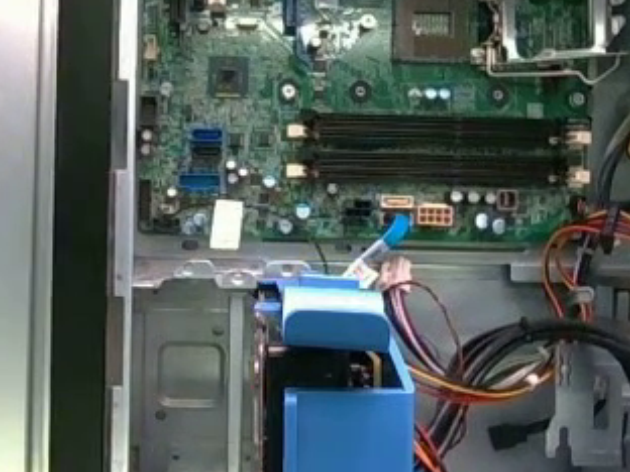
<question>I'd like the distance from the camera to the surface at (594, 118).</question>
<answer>Roughly 451 millimeters</answer>
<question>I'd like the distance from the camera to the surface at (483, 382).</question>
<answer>Roughly 398 millimeters</answer>
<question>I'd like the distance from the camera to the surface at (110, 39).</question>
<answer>Roughly 271 millimeters</answer>
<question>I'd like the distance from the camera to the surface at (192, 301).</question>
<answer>Roughly 439 millimeters</answer>
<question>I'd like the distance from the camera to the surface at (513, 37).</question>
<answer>Roughly 430 millimeters</answer>
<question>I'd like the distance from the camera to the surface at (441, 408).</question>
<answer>Roughly 387 millimeters</answer>
